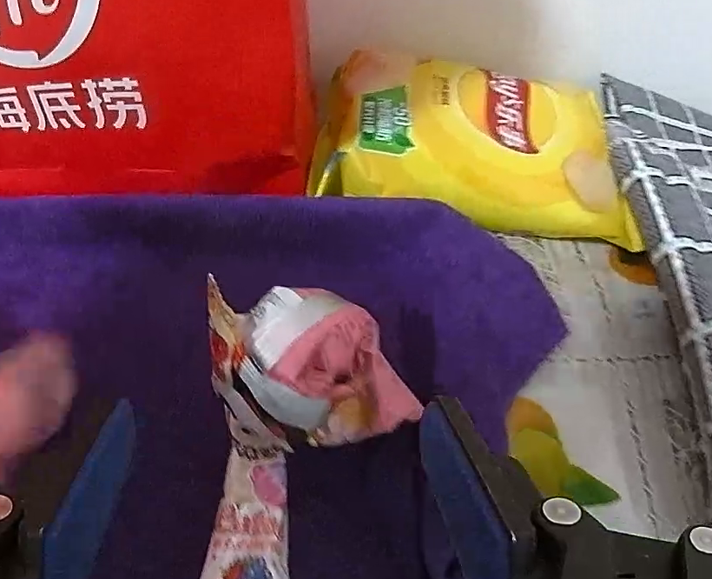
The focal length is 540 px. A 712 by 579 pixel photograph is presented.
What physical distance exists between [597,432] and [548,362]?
0.136ft

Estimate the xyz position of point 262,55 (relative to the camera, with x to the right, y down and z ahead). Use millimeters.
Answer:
(-33, -88, 186)

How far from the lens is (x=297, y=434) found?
0.529 feet

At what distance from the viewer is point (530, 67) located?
32.9cm

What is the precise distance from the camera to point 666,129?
0.307 metres

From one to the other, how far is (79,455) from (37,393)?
166mm

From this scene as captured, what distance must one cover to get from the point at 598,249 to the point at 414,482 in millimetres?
174

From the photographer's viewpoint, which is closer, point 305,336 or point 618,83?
point 305,336

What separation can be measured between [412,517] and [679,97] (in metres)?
0.364

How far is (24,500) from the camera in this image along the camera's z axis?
6.8 cm

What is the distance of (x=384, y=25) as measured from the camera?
0.305 m

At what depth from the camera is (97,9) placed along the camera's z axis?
0.165 m

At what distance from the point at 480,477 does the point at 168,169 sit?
7.91 inches

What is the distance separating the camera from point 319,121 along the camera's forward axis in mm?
289

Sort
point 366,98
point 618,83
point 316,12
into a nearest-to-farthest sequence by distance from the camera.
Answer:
point 366,98
point 316,12
point 618,83

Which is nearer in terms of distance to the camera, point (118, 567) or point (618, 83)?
point (118, 567)

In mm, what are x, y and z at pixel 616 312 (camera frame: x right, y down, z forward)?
(138, 13, 259)

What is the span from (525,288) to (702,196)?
6.27 inches

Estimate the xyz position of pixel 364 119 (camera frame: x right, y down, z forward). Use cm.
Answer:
(0.6, -8.5, 26.1)

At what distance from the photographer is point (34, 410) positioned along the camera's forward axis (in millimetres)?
208

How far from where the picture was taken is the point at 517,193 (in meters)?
0.264

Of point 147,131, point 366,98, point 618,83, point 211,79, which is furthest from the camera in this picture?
point 618,83

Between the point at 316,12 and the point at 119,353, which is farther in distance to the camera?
the point at 316,12
